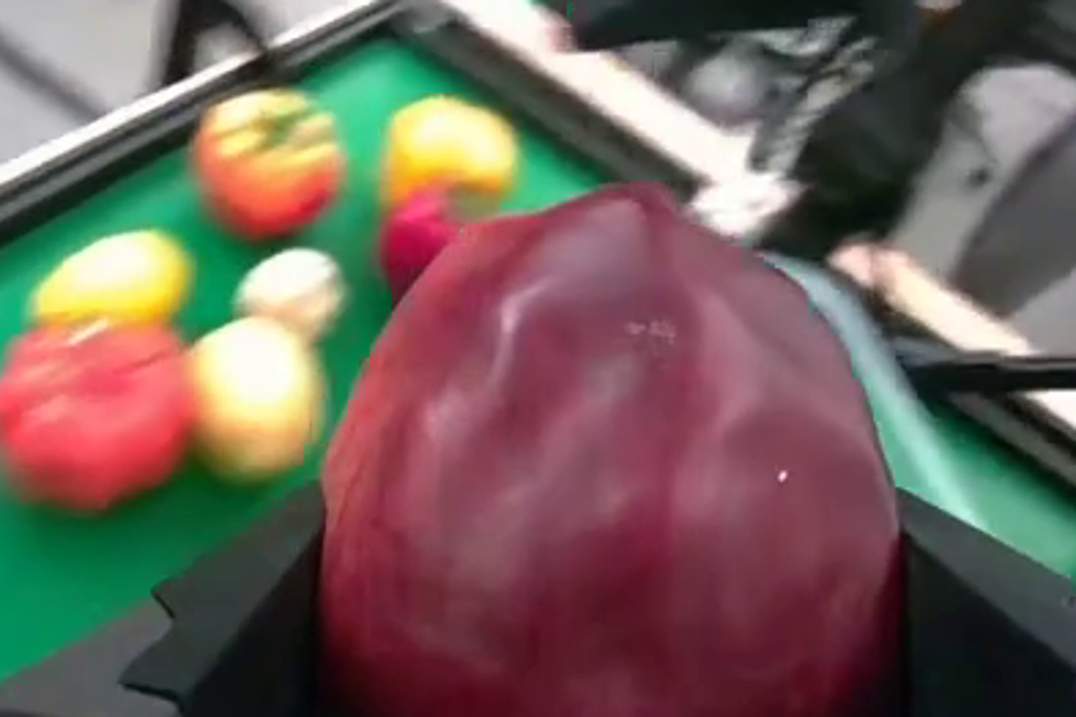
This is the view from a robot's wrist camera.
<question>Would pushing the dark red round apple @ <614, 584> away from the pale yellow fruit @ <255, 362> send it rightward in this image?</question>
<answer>Yes.</answer>
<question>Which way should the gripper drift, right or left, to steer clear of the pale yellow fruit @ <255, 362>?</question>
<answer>Right.</answer>
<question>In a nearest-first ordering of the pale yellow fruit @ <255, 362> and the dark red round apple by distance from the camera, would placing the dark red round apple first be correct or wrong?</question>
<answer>Correct.</answer>
